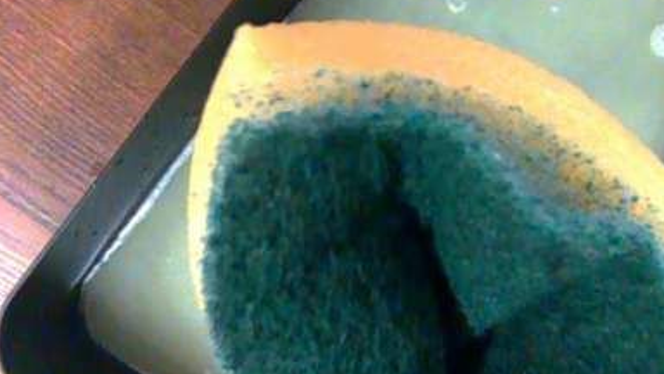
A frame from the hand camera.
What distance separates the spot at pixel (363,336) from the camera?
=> roughly 6.6 centimetres
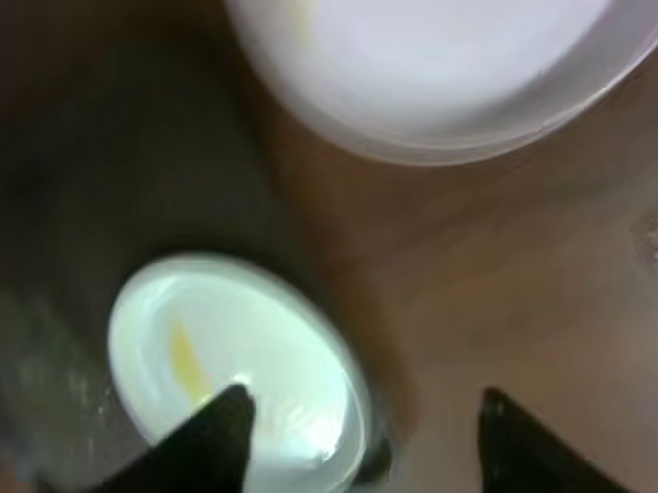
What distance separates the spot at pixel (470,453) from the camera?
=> roughly 26.7 centimetres
